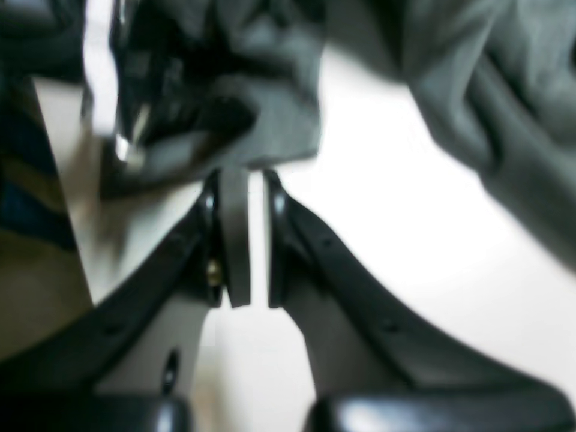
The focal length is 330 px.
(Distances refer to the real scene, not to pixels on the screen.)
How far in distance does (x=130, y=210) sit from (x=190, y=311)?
184 mm

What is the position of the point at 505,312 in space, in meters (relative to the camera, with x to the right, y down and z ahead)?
(0.111, 0.050, 0.181)

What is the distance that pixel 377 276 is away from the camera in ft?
0.640

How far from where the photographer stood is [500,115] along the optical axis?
0.596ft

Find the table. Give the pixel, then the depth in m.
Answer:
(410, 270), 0.194 m

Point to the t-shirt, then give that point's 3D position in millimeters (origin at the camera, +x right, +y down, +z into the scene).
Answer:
[559, 120], at (135, -48, 178)

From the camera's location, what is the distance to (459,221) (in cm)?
19.9

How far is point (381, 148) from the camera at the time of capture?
0.724ft

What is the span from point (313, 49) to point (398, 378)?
0.795ft

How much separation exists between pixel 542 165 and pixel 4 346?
1.634m

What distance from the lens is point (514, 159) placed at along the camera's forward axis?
0.599ft

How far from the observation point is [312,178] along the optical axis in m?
0.221

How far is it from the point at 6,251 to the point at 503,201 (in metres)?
1.713

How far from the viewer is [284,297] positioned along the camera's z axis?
3.91 inches

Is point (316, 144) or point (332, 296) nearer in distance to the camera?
point (332, 296)

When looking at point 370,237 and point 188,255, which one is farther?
point 370,237

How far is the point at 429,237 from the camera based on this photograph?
19.8 cm

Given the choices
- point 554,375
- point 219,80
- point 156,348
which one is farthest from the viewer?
point 219,80

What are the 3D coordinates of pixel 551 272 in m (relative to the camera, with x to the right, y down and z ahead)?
(0.135, 0.029, 0.184)
